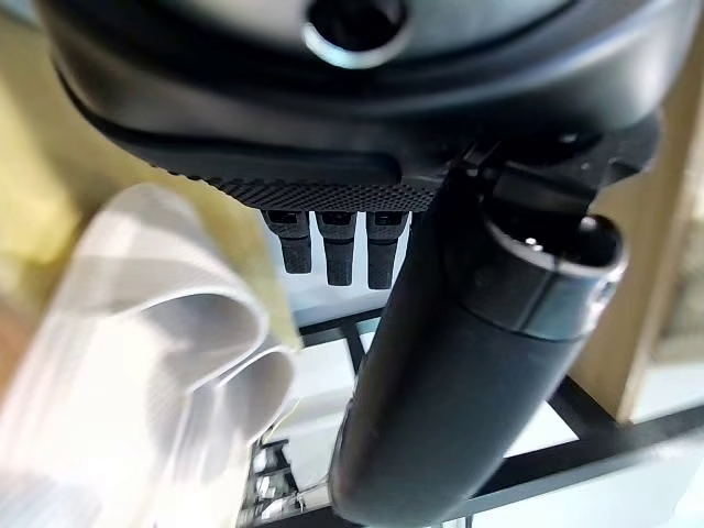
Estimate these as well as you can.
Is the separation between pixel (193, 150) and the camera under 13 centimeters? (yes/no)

Yes

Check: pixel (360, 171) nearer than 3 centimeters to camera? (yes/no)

No

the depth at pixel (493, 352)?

6.2 centimeters

